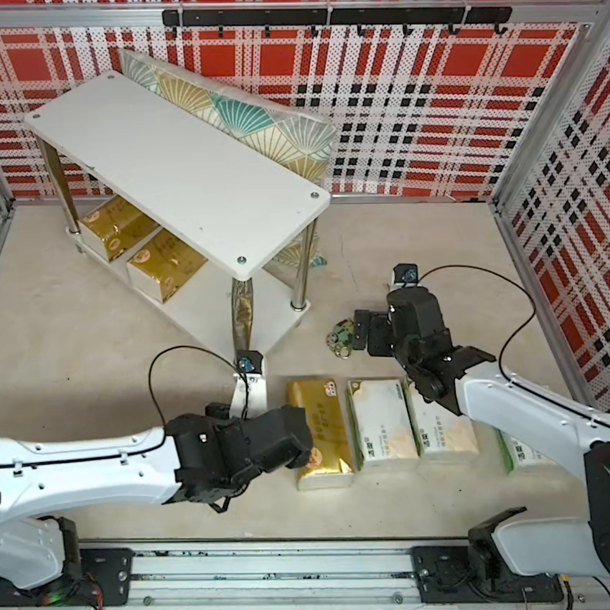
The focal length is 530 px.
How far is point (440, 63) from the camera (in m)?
1.022
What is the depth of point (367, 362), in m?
0.982
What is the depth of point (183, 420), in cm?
58.1
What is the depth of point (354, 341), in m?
0.851
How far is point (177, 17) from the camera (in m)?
0.896
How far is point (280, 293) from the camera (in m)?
1.009
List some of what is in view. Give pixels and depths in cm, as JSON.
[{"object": "green sloth figure keychain", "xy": [341, 340], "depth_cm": 98.1}, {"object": "fan pattern cushion", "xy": [306, 148], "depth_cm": 81.1}, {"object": "white two-tier shelf", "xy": [206, 231], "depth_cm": 71.7}]
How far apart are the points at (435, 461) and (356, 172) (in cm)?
67.5
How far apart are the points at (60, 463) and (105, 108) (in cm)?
62.4
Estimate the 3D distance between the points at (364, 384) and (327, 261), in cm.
31.1
